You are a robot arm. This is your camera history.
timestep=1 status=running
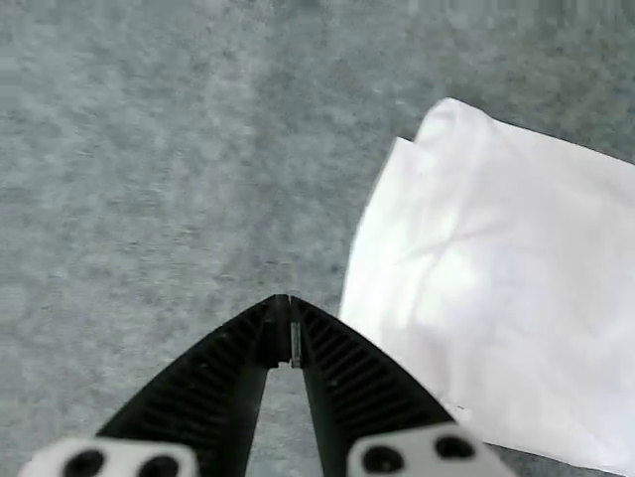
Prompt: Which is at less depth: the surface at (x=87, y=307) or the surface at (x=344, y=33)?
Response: Closer: the surface at (x=344, y=33)

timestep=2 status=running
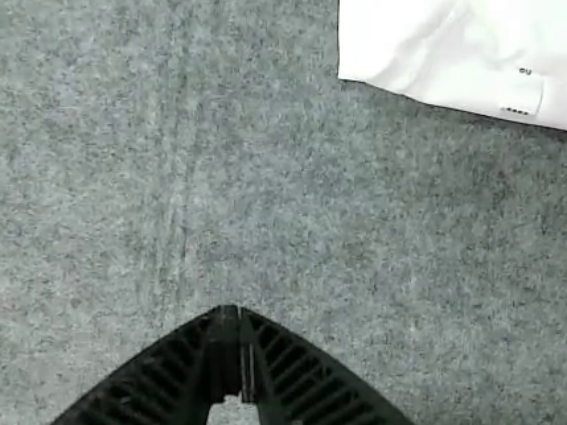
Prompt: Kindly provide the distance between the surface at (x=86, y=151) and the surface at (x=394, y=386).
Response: They're about 154 millimeters apart.

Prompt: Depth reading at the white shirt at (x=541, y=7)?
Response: 225 millimeters.

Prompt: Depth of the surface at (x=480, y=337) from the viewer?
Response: 237 millimeters.

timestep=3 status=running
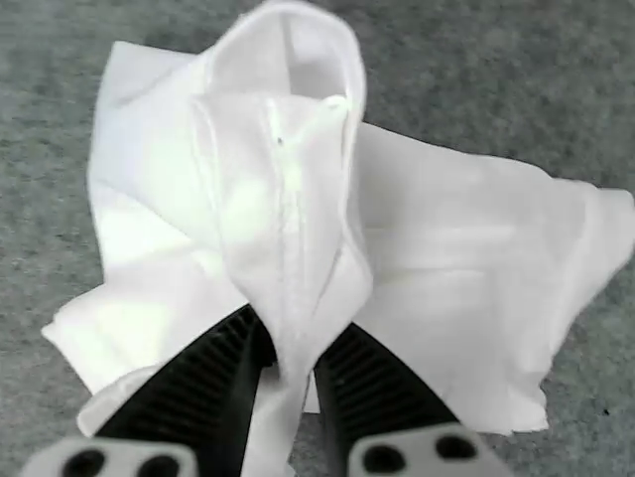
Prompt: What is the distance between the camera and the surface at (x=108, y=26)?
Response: 165 millimeters, roughly.

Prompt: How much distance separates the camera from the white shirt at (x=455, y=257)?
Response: 167 millimeters from the camera.

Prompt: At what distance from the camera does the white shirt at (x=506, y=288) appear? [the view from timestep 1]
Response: Roughly 205 millimeters.

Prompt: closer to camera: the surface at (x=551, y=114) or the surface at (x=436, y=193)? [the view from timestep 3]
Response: The surface at (x=436, y=193) is the nearer one.

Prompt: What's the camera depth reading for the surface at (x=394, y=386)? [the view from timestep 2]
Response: 240 millimeters, roughly.

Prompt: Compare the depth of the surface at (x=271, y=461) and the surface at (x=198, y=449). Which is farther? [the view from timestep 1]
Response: The surface at (x=271, y=461), it's more distant.

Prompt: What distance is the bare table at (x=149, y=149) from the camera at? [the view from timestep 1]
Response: I'd estimate 185 millimeters.

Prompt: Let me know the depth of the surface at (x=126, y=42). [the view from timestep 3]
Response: Around 166 millimeters.

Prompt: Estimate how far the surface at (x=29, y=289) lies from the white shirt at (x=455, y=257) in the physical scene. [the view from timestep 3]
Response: Just about 170 millimeters.

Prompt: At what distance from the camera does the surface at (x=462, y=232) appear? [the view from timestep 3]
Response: 165 millimeters.

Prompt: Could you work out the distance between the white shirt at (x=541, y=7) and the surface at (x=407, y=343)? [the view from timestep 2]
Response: They're about 135 millimeters apart.

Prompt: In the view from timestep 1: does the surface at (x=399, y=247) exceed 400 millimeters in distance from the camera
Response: no

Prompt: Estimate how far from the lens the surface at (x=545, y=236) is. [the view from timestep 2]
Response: Around 233 millimeters.

